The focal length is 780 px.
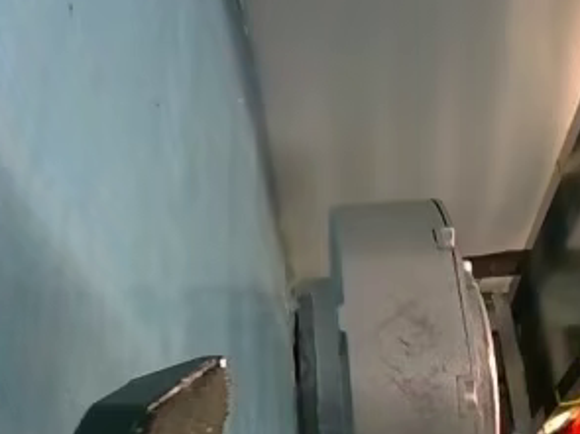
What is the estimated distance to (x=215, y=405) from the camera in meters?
0.103

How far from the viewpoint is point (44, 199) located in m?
0.221

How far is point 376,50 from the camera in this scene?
83.5cm

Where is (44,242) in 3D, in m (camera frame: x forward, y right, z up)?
(0.216, -0.065, -0.007)

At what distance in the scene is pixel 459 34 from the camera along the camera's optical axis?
2.694 feet

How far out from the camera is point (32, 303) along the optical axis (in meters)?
0.202

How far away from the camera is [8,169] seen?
20.0cm

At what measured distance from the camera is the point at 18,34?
0.717 ft

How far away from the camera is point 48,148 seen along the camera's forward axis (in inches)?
9.00

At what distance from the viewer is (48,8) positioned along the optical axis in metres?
0.244
